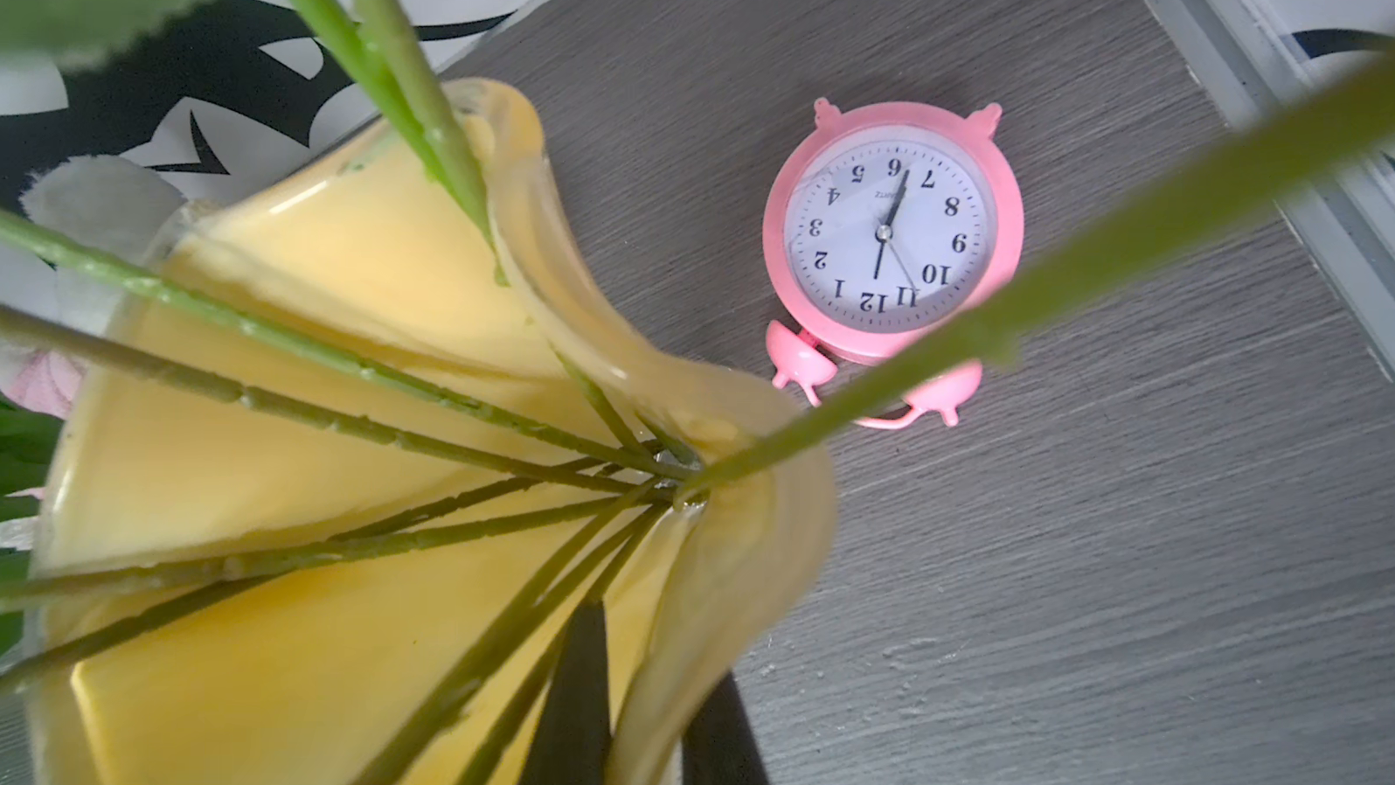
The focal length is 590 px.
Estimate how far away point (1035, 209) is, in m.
0.27
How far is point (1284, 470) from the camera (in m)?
0.22
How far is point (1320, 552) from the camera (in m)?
0.22
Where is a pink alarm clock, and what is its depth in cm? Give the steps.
Position in the image: (891, 230)
Edges: (764, 252), (1020, 252)
Size in pixels = 1020 - 764 = 256 px
True size ≈ 10.3 cm
Depth = focal length · true size / size in pixels = 590 · 10.3 / 256 = 23.7 cm
